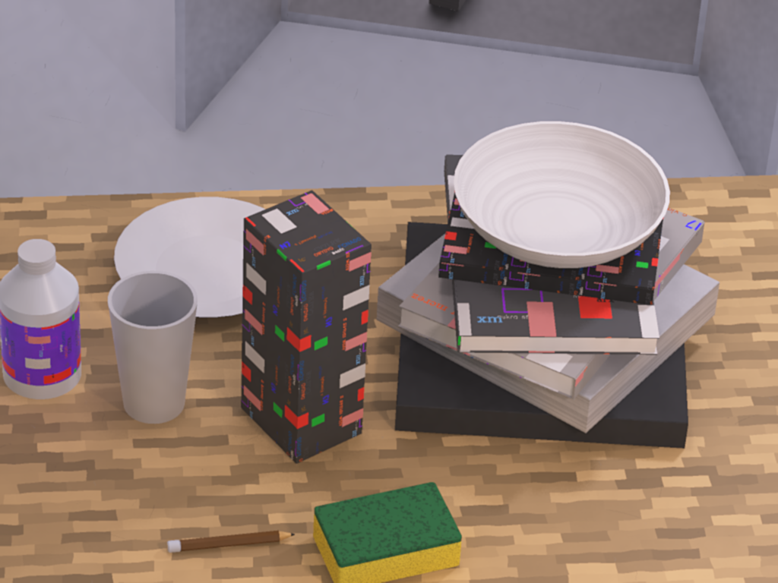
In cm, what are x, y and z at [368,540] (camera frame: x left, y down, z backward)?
(1.6, 19.2, -225.4)

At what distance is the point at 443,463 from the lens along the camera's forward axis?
7.777ft

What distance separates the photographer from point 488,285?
2376mm

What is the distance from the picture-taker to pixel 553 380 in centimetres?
233.8

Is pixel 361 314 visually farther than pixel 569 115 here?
No

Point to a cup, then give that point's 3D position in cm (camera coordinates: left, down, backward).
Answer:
(153, 342), at (18.8, 4.1, -232.2)

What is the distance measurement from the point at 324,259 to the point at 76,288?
24.3 centimetres

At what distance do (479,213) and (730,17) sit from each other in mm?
1418

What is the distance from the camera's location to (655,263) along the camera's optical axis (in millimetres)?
2380

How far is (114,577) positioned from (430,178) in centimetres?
151.9

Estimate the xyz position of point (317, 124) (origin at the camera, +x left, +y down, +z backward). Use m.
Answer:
(0.093, -0.216, -3.783)

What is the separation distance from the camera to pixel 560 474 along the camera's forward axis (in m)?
2.37

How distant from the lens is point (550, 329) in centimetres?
233.7

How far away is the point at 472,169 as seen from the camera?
2.41 metres

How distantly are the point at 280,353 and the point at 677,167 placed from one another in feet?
4.99

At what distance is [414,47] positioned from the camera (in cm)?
392.3

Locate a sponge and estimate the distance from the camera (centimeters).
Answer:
[387,535], 225.8 centimeters

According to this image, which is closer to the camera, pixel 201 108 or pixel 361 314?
pixel 361 314

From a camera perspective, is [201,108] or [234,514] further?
[201,108]
